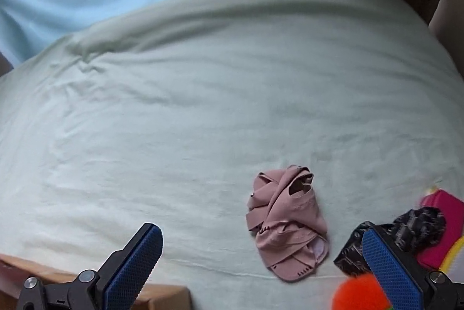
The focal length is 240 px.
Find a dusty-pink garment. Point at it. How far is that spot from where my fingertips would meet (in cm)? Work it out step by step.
Where the fingertips would meet: pixel (263, 221), depth ≈ 13.1 cm
Dusty-pink garment: pixel (285, 217), depth ≈ 22.9 cm
Ahead = object depth - fingertip depth = 22.9 - 13.1 = 9.8 cm
Right of the fingertips ≈ 2.2 cm
Down from the fingertips ≈ 2.3 cm
Distance = √(ahead² + right² + down²) = √(9.8² + 2.2² + 2.3²) = 10.3 cm
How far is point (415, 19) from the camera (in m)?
0.394
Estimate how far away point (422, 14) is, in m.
0.514
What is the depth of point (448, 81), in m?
0.347
